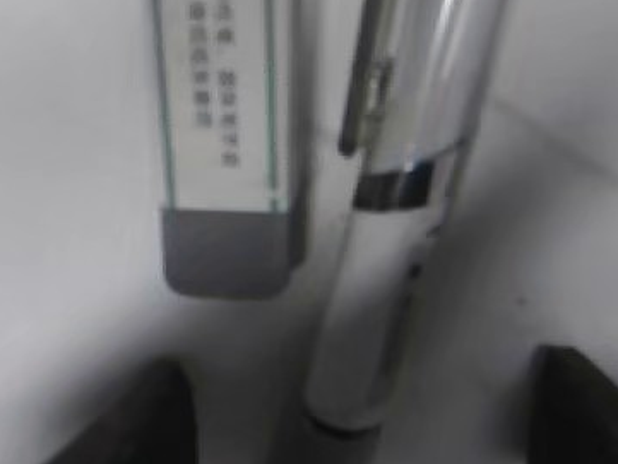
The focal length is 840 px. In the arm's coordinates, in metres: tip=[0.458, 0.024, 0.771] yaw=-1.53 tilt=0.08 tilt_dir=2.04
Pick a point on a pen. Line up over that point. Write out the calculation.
Pen: pixel (372, 314)
Spot straight below the gripper: (366, 423)
Offset right in the picture ≈ 0.001 m
Offset up in the picture ≈ 0.022 m
Picture right, in the arm's axes = (cos(yaw), sin(yaw)) = (cos(-1.53), sin(-1.53)) = (0.041, -0.999)
Picture up, in the arm's axes = (-sin(yaw), cos(yaw)) = (0.999, 0.041)
Move = offset right × picture right + offset up × picture up = 0.001 × (0.041, -0.999) + 0.022 × (0.999, 0.041) = (0.022, 0.000) m
Target = tip + move = (0.458, 0.024) + (0.022, 0.000) = (0.480, 0.024) m
Distance to move = √(0.022² + 0.000²) = 0.022 m
Already lined up (within 0.02 m)? 0.022 ≥ 0.02, so no
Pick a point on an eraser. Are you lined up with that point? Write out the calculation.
Eraser: pixel (221, 74)
Spot straight below the gripper: (366, 423)
Offset right in the picture ≈ -0.015 m
Offset up in the picture ≈ 0.054 m
Picture right, in the arm's axes = (cos(yaw), sin(yaw)) = (cos(-1.53), sin(-1.53)) = (0.041, -0.999)
Picture up, in the arm's axes = (-sin(yaw), cos(yaw)) = (0.999, 0.041)
Move = offset right × picture right + offset up × picture up = -0.015 × (0.041, -0.999) + 0.054 × (0.999, 0.041) = (0.053, 0.017) m
Target = tip + move = (0.458, 0.024) + (0.053, 0.017) = (0.511, 0.041) m
Distance to move = √(0.053² + 0.017²) = 0.056 m
Lined up (within 0.02 m)? 0.056 ≥ 0.02, so no
